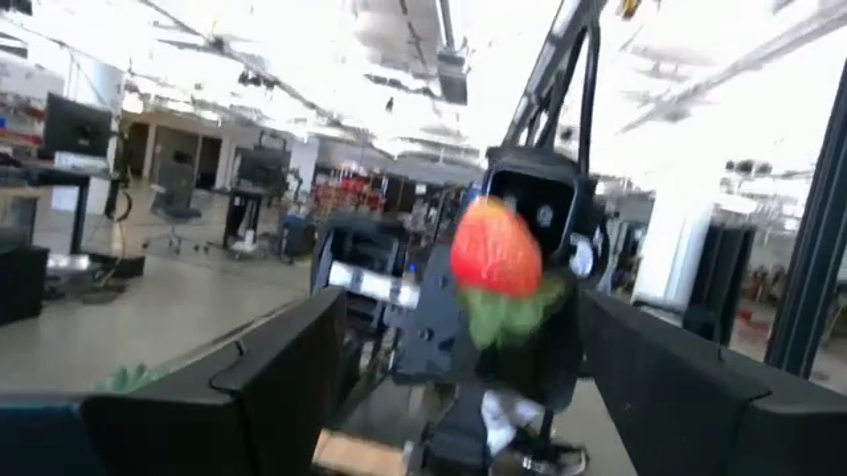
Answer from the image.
Input: please estimate depth for the strawberry located at column 496, row 251
I need it in millimetres. No need to be exact. Digits only.
Output: 102
Input: How far does the strawberry located at column 496, row 251 sit to either side of the jaws, in millimetres? No need to be exact. Digits only. Use signs: + is left.
Output: -7
